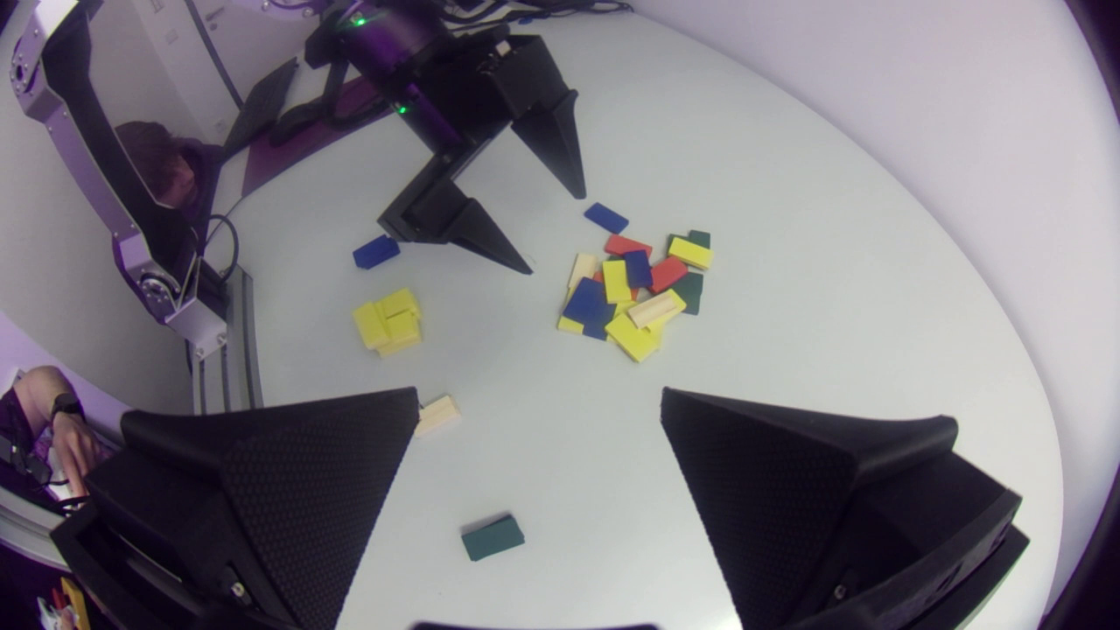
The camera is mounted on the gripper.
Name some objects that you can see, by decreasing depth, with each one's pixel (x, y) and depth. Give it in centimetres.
- blue block: [600, 214], 40.4 cm
- blue block: [382, 248], 39.6 cm
- red block: [618, 245], 37.9 cm
- yellow block: [585, 265], 37.1 cm
- yellow block: [694, 255], 35.8 cm
- red block: [666, 273], 35.1 cm
- blue block: [639, 272], 34.8 cm
- dark green block: [689, 288], 34.7 cm
- yellow block: [402, 300], 34.6 cm
- yellow block: [618, 290], 34.5 cm
- blue block: [587, 303], 34.5 cm
- yellow block: [671, 305], 32.7 cm
- yellow block: [372, 329], 31.8 cm
- yellow block: [639, 344], 31.7 cm
- yellow block: [444, 409], 30.4 cm
- dark green block: [503, 535], 24.7 cm

